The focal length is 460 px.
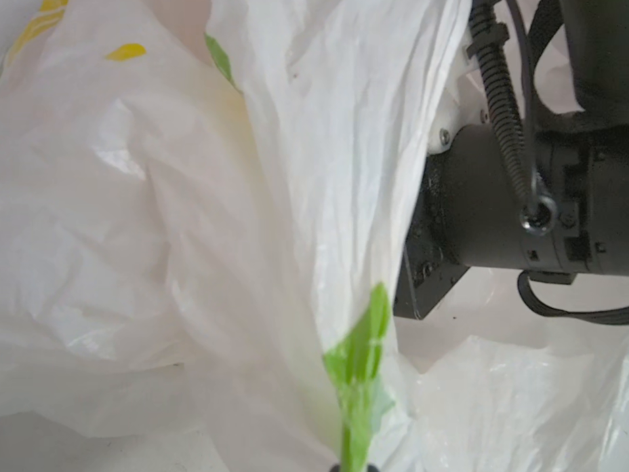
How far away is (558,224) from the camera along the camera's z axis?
134 millimetres

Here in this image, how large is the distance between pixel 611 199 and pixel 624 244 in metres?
0.013

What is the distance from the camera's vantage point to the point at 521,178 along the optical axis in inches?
5.21

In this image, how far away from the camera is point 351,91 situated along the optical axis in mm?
93

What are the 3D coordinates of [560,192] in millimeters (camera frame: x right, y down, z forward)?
(74, -12, 132)

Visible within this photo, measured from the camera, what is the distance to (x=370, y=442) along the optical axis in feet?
0.300

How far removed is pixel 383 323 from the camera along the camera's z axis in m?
0.090

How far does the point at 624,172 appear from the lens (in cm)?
12.0

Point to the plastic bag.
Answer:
(36, 221)

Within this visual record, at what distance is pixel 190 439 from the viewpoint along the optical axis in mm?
205

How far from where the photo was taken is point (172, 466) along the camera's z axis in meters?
0.198

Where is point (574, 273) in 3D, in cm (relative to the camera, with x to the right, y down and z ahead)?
(8.4, 1.1, 14.2)
